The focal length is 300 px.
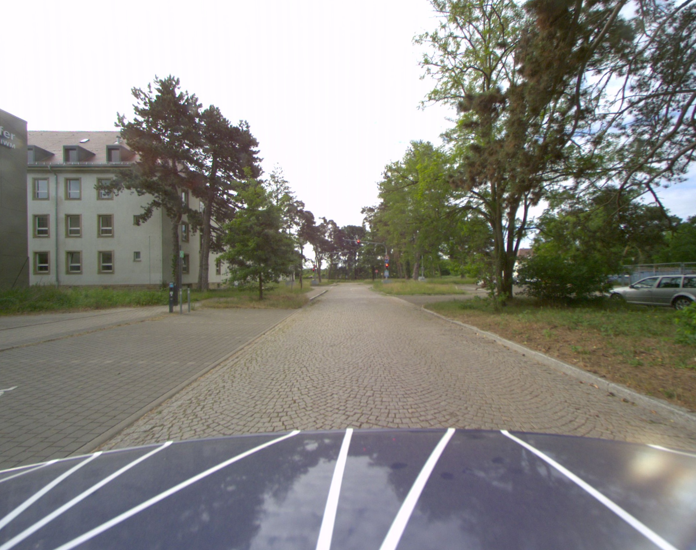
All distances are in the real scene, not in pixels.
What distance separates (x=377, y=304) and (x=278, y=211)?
27.2ft

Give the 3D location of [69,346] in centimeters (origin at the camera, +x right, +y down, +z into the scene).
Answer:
(-695, 180, 758)

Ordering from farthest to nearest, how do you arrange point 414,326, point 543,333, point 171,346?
point 414,326, point 171,346, point 543,333

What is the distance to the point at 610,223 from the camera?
10202 millimetres

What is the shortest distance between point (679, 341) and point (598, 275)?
8.64 meters

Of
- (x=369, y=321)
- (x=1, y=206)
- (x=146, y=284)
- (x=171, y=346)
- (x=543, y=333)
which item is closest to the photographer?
(x=543, y=333)

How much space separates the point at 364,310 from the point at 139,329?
906 cm

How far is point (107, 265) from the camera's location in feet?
111

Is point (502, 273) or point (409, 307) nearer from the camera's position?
point (502, 273)

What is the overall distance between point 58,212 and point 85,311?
2252 cm

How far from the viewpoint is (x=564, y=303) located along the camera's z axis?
12.3m

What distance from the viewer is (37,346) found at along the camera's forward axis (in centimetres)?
742

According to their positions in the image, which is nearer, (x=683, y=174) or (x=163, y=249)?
(x=683, y=174)

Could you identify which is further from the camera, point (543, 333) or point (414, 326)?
point (414, 326)

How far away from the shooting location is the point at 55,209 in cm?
2854

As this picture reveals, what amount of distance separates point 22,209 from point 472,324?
2310 centimetres

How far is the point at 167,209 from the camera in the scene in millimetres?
26297

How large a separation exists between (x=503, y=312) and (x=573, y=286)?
2.85 metres

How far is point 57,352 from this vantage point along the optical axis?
7.04 meters

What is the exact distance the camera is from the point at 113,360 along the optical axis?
6458mm

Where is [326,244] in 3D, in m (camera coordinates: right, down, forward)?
(-4.58, -6.69, 65.67)

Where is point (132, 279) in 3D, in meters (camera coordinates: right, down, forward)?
(-20.20, 0.44, 28.51)

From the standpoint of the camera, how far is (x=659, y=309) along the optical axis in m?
10.5
